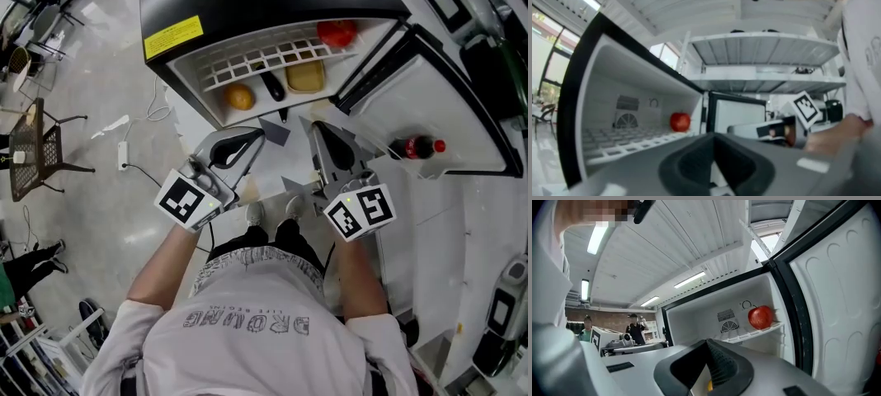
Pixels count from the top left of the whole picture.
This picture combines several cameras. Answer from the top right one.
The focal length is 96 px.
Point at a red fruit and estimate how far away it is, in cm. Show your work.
Pixel: (680, 121)
Opposite edges: (669, 122), (690, 122)
Size in the image = 690 - 669 = 21 px
True size ≈ 7.1 cm
Distance = focal length × true size / size in the image = 96 × 7.1 / 21 = 32.5 cm
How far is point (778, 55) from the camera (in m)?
1.002
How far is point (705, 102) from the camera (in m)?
0.409
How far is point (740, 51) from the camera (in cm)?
105.5
